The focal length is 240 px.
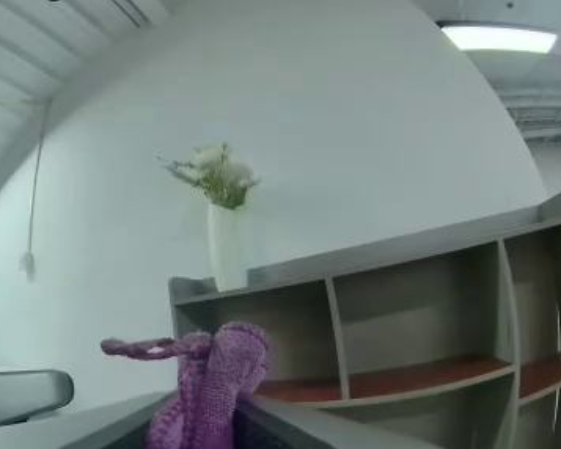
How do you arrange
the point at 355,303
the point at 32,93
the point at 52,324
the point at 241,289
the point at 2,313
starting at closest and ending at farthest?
1. the point at 241,289
2. the point at 355,303
3. the point at 52,324
4. the point at 2,313
5. the point at 32,93

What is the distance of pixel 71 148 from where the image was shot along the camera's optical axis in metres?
0.869

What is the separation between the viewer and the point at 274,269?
1.742 feet

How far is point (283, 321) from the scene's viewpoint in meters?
0.508

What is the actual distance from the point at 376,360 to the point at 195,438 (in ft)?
1.620

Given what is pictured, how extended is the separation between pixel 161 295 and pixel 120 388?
0.355m

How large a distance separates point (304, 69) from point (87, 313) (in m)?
1.074

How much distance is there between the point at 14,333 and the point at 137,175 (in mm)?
1146

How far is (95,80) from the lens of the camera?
0.998m

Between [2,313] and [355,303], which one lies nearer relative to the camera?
[355,303]

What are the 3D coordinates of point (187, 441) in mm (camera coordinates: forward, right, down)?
(65, -31, 87)

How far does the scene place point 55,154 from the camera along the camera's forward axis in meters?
0.897

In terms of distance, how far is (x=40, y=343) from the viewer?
598mm

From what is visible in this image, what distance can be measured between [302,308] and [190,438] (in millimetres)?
462

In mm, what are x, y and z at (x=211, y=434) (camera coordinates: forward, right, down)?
(68, -22, 82)

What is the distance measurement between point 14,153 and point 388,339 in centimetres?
243.5

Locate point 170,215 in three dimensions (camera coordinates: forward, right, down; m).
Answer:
(0.641, -0.313, -0.034)

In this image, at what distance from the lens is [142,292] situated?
1.917ft

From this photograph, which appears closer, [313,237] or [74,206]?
[313,237]

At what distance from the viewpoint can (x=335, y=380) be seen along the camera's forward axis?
1.420 feet

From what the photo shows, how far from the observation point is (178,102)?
76.8cm

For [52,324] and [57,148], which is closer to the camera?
[52,324]

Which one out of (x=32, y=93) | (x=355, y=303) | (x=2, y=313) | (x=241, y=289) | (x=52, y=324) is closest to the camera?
(x=241, y=289)
